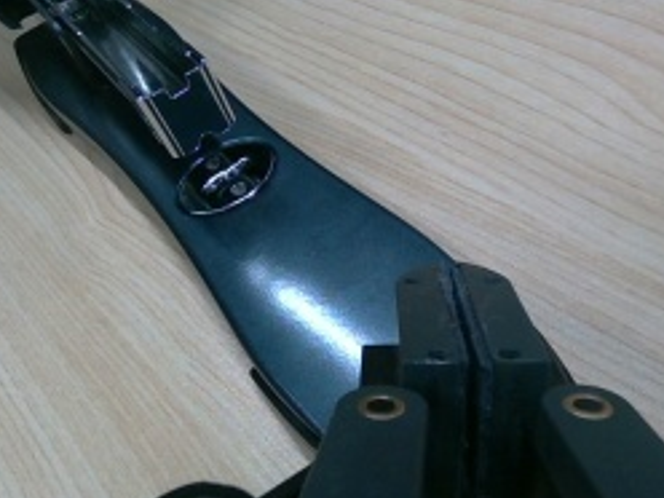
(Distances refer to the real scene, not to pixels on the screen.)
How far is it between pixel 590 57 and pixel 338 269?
0.110 metres

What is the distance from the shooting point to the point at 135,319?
0.158 metres

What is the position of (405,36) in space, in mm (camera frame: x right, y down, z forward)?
(26, -74, 205)

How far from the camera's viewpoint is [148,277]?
16.6 centimetres

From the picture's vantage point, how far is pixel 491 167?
158 millimetres

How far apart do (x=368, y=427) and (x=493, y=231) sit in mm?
92

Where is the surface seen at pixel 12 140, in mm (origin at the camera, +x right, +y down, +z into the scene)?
(-114, -39, 224)

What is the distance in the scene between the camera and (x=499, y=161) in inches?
6.25

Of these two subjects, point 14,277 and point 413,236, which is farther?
point 14,277

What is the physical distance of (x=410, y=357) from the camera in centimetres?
7.5

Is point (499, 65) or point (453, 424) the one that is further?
point (499, 65)

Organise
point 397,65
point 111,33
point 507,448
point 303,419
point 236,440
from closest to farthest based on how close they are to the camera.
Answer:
point 507,448 < point 303,419 < point 236,440 < point 111,33 < point 397,65

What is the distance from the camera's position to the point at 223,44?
0.230m

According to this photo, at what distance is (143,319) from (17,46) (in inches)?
5.20

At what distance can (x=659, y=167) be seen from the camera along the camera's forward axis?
0.471 ft

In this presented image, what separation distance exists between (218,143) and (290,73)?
0.051m

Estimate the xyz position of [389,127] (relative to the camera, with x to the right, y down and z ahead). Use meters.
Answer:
(0.018, -0.037, 0.179)

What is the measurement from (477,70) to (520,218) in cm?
6.3

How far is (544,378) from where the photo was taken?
0.072m

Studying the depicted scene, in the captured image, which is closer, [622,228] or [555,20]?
[622,228]

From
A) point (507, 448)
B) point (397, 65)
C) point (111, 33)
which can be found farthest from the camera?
point (397, 65)

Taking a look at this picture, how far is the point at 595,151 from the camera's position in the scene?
0.498ft

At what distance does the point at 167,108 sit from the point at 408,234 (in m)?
0.075
